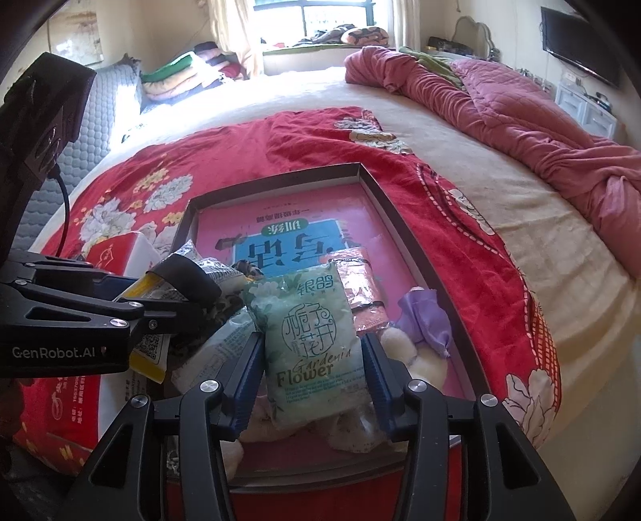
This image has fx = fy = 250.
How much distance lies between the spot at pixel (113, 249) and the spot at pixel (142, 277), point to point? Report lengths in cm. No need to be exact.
8 centimetres
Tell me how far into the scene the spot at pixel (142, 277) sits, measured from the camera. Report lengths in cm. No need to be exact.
12 centimetres
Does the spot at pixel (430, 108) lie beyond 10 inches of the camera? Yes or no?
yes
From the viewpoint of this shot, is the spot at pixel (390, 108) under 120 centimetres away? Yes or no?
yes
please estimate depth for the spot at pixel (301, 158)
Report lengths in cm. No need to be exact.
36 centimetres
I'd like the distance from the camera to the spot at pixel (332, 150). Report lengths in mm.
349 millimetres
